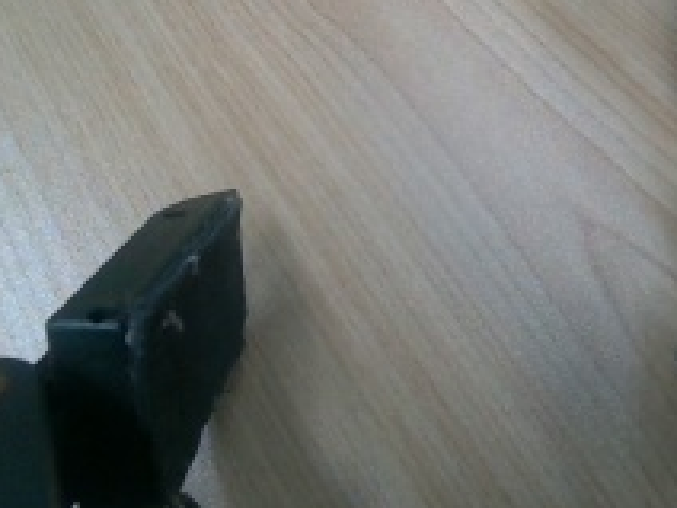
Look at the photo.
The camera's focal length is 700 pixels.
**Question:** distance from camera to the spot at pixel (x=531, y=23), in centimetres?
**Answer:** Approximately 13.0 cm.

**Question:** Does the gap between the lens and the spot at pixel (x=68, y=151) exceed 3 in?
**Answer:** yes

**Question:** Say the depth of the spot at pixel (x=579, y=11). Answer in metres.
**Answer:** The depth is 0.130 m.

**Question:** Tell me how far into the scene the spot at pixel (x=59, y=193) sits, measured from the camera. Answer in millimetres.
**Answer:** Close to 122 mm.

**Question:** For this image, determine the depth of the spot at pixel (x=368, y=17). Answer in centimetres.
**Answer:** Maybe 13.4 cm.

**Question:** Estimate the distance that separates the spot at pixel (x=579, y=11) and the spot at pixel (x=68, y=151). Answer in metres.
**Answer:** The distance is about 0.099 m.

